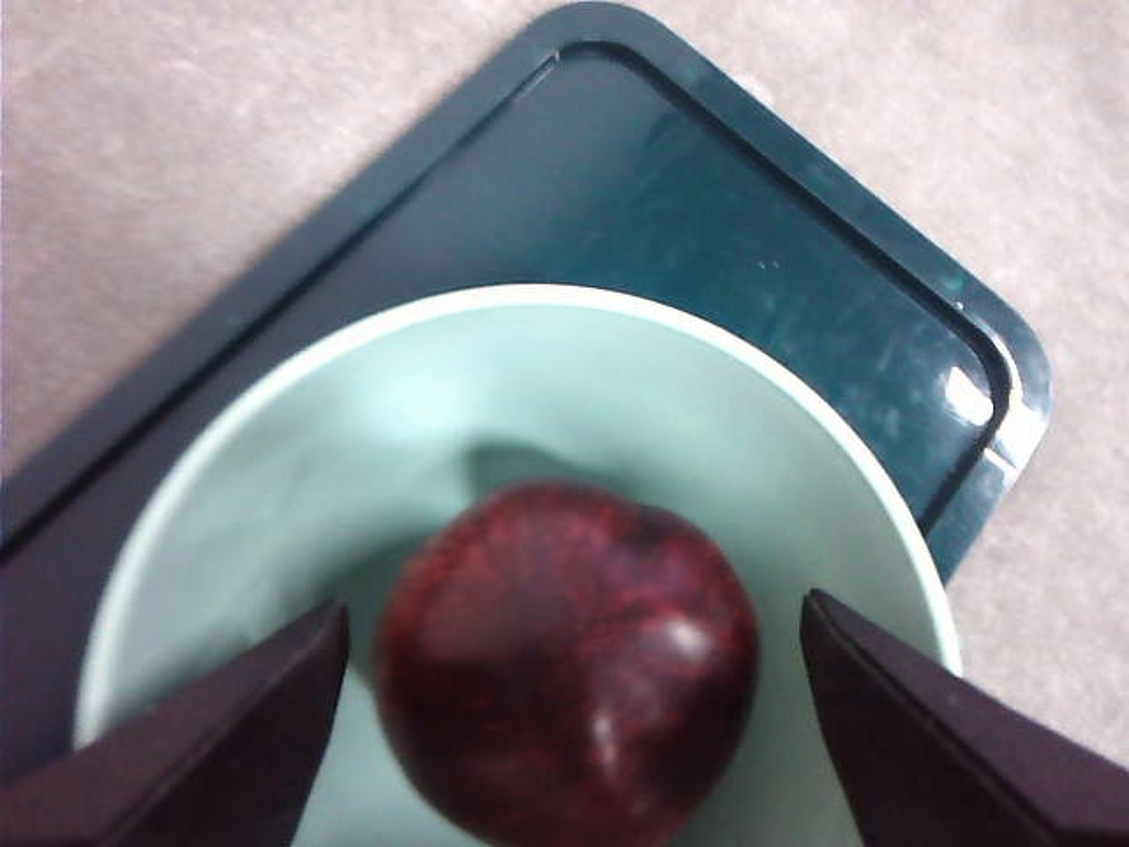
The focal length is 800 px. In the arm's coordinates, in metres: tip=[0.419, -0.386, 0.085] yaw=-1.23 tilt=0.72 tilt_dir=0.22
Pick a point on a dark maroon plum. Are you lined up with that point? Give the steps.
Dark maroon plum: at (565, 662)
Where the gripper would land if lowered vertically: (584, 617)
Offset right in the picture: about -0.004 m
Offset up in the picture: about -0.008 m
Picture right, in the arm's axes = (cos(yaw), sin(yaw)) = (cos(-1.23), sin(-1.23)) = (0.334, -0.942)
Picture up, in the arm's axes = (-sin(yaw), cos(yaw)) = (0.942, 0.334)
Move = offset right * picture right + offset up * picture up = -0.004 * (0.334, -0.942) + (-0.008) * (0.942, 0.334) = (-0.009, 0.001) m
Target = tip + move = (0.419, -0.386) + (-0.009, 0.001) = (0.410, -0.385) m
Length of the move = sqrt((-0.009)^2 + 0.001^2) = 0.009 m
Lined up (within 0.02 m)? 0.009 < 0.02, so yes
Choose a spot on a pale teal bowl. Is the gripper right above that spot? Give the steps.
Pale teal bowl: at (316, 475)
Where the gripper would land if lowered vertically: (584, 617)
Offset right in the picture: about -0.044 m
Offset up in the picture: about 0.025 m
Picture right, in the arm's axes = (cos(yaw), sin(yaw)) = (cos(-1.23), sin(-1.23)) = (0.334, -0.942)
Picture up, in the arm's axes = (-sin(yaw), cos(yaw)) = (0.942, 0.334)
Move = offset right * picture right + offset up * picture up = -0.044 * (0.334, -0.942) + 0.025 * (0.942, 0.334) = (0.009, 0.050) m
Target = tip + move = (0.419, -0.386) + (0.009, 0.050) = (0.428, -0.336) m
Length of the move = sqrt(0.009^2 + 0.050^2) = 0.051 m
Lined up (within 0.02 m)? 0.051 >= 0.02, so no
